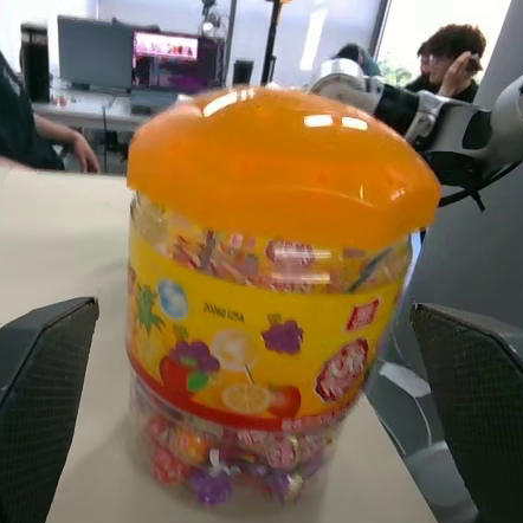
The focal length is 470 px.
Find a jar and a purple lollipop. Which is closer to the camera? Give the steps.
Jar: pixel (279, 204), depth ≈ 16.5 cm
Purple lollipop: pixel (211, 490), depth ≈ 25.6 cm
Compare the depths: 16.5 < 25.6
Closer: jar
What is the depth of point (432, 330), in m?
0.096
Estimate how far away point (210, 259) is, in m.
0.183
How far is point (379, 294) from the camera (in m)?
0.191
